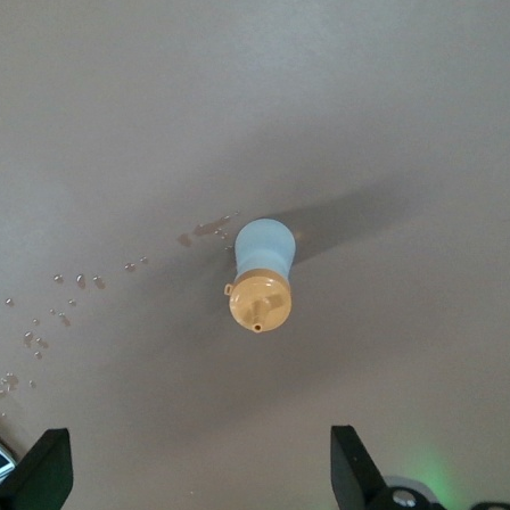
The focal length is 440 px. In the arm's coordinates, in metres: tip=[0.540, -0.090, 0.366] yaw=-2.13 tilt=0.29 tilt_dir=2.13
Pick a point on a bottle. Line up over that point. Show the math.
Bottle: at (262, 277)
Going straight down, the gripper lands at: (260, 205)
Gap right in the picture ~ 0.010 m
Gap up in the picture ~ -0.024 m
Picture right, in the arm's axes = (cos(yaw), sin(yaw)) = (cos(-2.13), sin(-2.13)) = (-0.531, -0.848)
Picture up, in the arm's axes = (-sin(yaw), cos(yaw)) = (0.848, -0.531)
Move = gap right * picture right + gap up * picture up = 0.010 * (-0.531, -0.848) + (-0.024) * (0.848, -0.531) = (-0.026, 0.004) m
New position = tip + move = (0.540, -0.090) + (-0.026, 0.004) = (0.514, -0.086) m
Distance to move = sqrt((-0.026)**2 + 0.004**2) = 0.026 m
Lined up already (within 0.02 m)? 0.026 >= 0.02, so no
